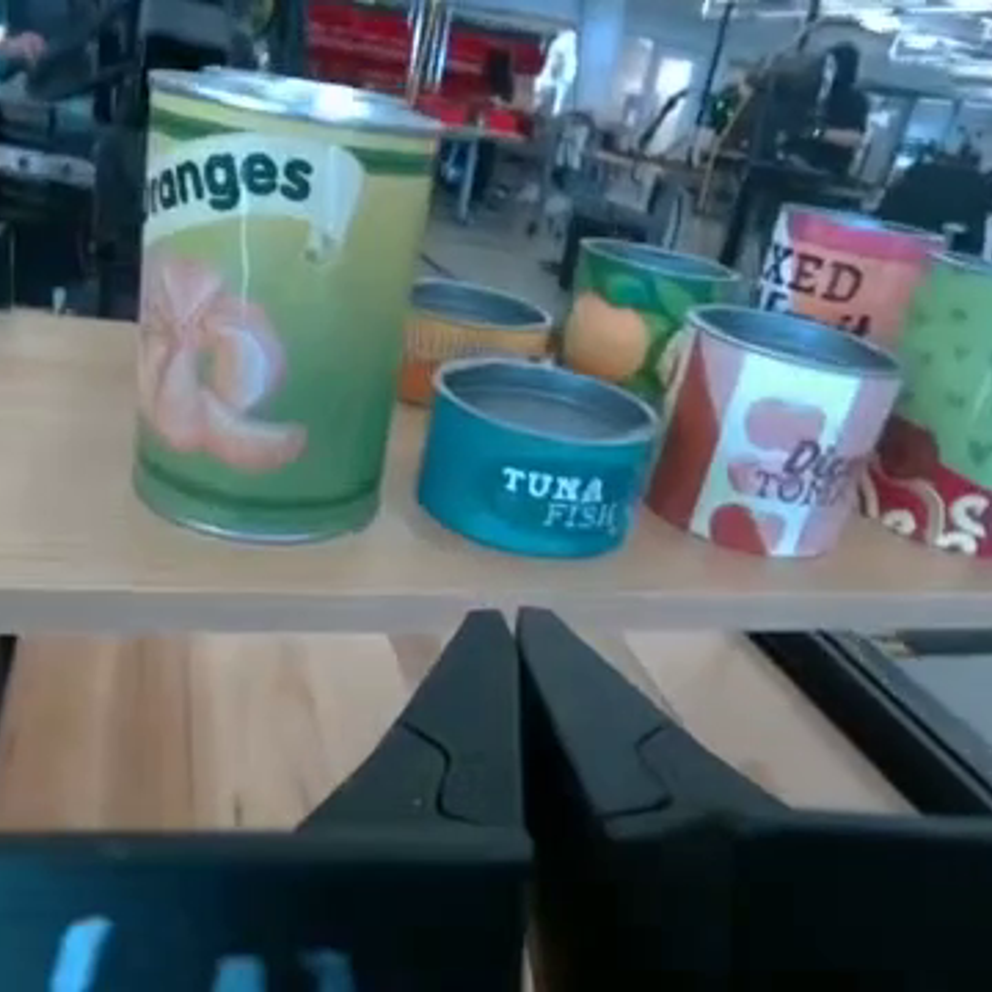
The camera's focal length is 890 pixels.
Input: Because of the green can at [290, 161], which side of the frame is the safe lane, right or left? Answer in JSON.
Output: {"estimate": "right"}
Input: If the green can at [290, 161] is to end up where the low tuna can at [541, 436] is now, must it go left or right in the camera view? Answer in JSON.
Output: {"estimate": "right"}
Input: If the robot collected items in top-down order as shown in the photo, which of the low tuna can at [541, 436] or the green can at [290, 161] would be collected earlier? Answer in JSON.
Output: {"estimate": "the green can"}
